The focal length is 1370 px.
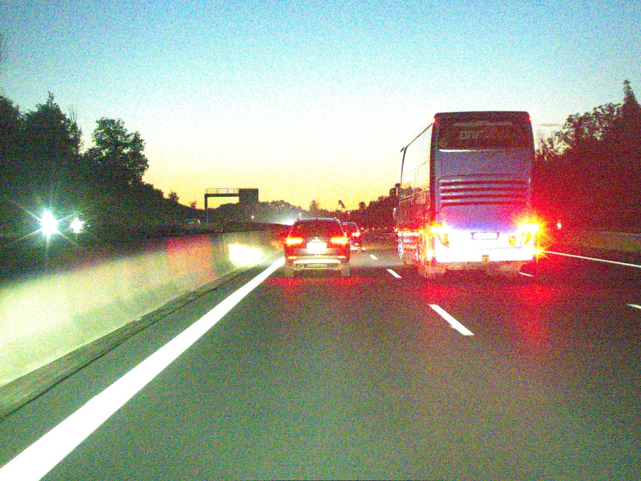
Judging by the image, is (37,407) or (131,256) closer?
(37,407)

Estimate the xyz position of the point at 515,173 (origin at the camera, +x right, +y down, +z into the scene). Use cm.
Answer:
(441, -150, 3101)

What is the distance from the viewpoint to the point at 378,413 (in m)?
10.9

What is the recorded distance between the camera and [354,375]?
13.5 meters

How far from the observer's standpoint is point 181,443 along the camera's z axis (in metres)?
9.46

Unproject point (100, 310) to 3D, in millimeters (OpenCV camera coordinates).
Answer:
(-2894, 921, 18126)

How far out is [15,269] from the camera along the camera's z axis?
17.0 m

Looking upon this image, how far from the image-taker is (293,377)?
13531 mm

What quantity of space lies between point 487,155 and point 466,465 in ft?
74.7

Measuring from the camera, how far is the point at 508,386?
12.6 metres

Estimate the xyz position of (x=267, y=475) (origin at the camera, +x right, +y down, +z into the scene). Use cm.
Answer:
(-32, 142, 837)

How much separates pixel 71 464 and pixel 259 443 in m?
1.44

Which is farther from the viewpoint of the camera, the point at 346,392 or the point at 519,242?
the point at 519,242

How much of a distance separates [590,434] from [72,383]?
16.7 ft

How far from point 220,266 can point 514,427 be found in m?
25.7

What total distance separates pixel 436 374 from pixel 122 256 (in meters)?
8.19

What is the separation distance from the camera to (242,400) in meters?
11.5

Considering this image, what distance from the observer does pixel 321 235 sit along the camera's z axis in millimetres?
34612

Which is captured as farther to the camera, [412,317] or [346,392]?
[412,317]

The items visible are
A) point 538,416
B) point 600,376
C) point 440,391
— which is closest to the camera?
point 538,416

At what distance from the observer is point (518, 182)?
30998mm

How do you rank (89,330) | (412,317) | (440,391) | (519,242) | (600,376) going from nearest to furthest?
(440,391) < (600,376) < (89,330) < (412,317) < (519,242)

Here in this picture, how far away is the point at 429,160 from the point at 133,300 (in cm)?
1681
